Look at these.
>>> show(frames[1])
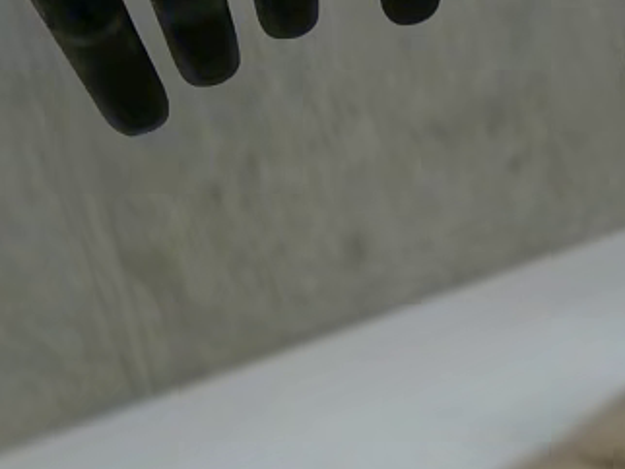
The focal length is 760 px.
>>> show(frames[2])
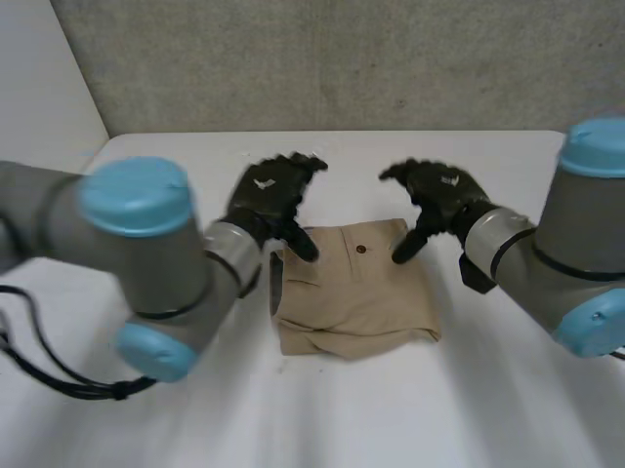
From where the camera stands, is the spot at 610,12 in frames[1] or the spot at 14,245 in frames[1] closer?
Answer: The spot at 14,245 in frames[1]
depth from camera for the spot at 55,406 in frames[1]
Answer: Roughly 646mm
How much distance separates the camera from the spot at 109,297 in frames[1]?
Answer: Roughly 654mm
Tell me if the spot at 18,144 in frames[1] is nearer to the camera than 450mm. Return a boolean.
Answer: False
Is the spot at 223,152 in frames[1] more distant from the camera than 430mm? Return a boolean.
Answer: True
